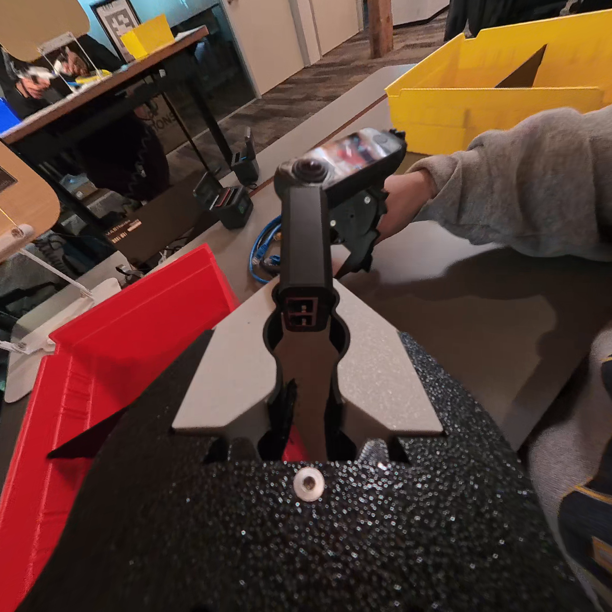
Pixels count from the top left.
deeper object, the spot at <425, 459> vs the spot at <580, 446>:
the spot at <580, 446>
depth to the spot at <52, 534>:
20 centimeters
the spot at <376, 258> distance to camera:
35 centimeters
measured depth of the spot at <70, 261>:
187 centimeters
